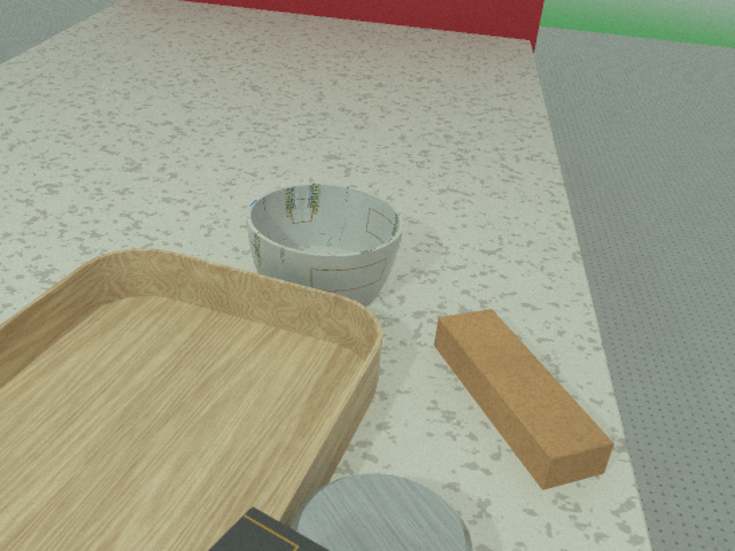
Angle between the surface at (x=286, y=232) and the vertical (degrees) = 15°
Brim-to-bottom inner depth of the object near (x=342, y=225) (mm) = 50 mm
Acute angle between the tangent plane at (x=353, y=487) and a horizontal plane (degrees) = 0°
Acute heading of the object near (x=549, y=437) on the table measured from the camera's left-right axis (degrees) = 68°
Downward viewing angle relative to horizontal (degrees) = 31°
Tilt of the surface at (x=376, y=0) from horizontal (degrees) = 90°
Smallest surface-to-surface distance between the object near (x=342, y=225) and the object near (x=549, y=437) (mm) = 55 mm
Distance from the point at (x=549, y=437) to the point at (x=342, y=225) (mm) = 265 mm
